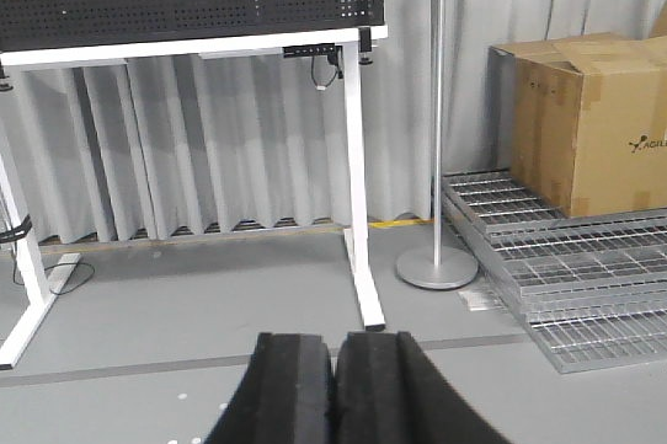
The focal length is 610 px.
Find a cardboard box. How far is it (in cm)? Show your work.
Pixel: (623, 118)
Edge pixels: (620, 41), (620, 210)
Size in pixels = 210 - 41 = 169 px
Real size ~ 52.9 cm
Distance = focal length * real size / size in pixels = 610 * 52.9 / 169 = 190.9 cm
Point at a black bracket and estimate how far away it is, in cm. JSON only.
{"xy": [16, 234], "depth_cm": 185.0}
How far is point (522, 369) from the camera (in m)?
1.561
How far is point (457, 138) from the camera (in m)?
2.499
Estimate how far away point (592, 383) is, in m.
1.500
